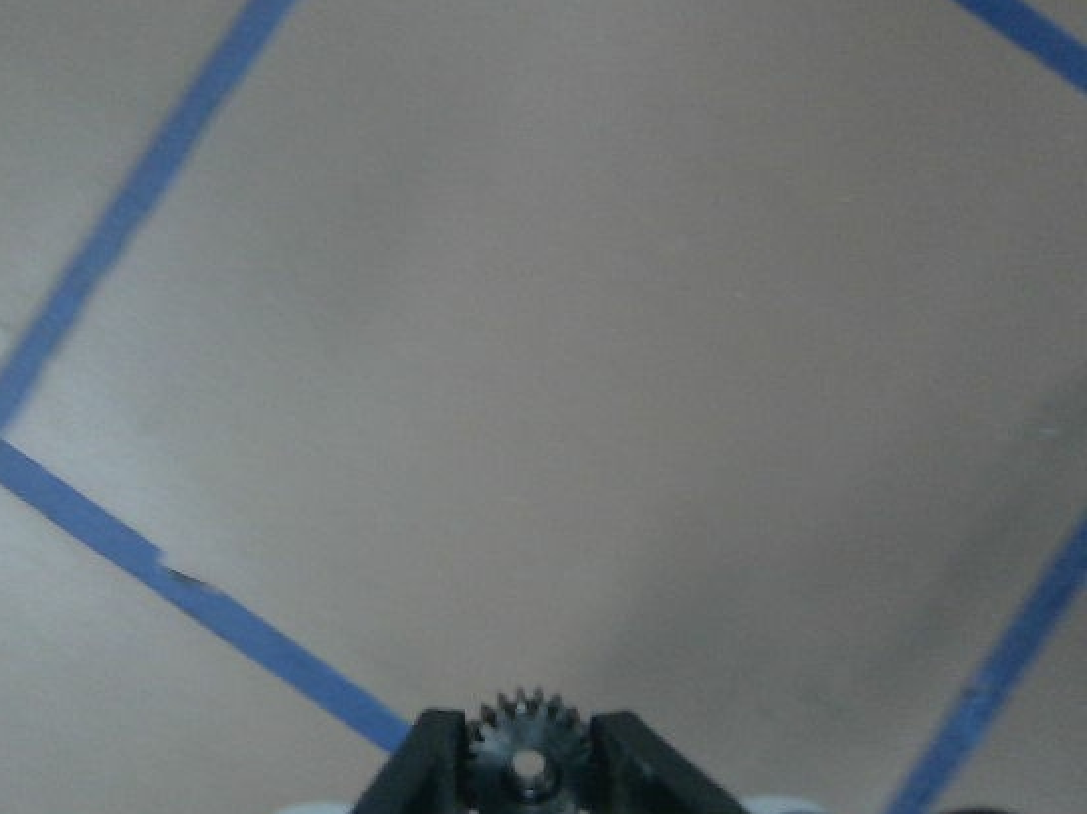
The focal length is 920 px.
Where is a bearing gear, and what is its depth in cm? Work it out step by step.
Pixel: (529, 741)
Endpoints: (470, 763), (589, 769)
Size in the image = sqrt((589 - 470)**2 + (769 - 763)**2) = 119 px
Actual size ~ 1.7 cm
Depth = focal length * actual size / size in the image = 920 * 1.7 / 119 = 13.1 cm
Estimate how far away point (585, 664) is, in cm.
23.1
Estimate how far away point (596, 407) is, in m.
0.229
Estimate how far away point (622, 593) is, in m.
0.230
